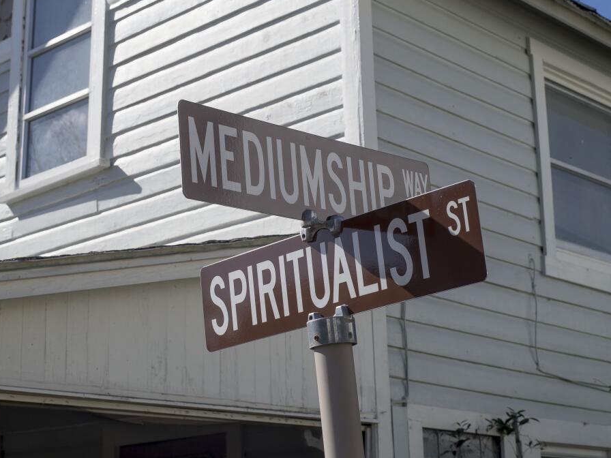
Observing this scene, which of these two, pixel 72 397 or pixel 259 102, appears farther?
pixel 259 102

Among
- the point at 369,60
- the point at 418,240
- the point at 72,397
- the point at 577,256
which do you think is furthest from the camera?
the point at 577,256

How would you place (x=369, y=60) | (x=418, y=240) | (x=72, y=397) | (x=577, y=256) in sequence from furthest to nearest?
(x=577, y=256) > (x=369, y=60) > (x=72, y=397) > (x=418, y=240)

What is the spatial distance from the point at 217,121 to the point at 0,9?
649cm

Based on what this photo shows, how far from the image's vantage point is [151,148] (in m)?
6.94

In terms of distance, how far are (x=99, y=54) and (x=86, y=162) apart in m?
0.85

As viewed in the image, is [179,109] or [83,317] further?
[83,317]

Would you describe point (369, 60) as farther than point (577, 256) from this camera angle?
No

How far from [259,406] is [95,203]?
9.32ft

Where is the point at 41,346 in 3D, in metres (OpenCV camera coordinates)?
(-1.07, 0.48, 4.17)

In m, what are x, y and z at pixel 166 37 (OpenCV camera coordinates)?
(-0.97, -1.33, 7.14)

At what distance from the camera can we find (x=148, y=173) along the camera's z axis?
22.7ft

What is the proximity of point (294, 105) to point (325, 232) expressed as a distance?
3417mm

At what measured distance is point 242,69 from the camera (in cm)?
656

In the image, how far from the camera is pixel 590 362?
23.0 ft

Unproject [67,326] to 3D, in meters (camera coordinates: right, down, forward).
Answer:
(-1.00, 0.41, 4.32)

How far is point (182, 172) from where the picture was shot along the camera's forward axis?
2756 millimetres

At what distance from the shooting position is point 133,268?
4499mm

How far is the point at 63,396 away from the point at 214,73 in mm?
3078

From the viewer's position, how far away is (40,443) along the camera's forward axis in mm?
8227

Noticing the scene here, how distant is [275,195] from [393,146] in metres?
3.23

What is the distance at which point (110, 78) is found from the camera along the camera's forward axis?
24.6 ft

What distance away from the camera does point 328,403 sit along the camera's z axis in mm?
2561
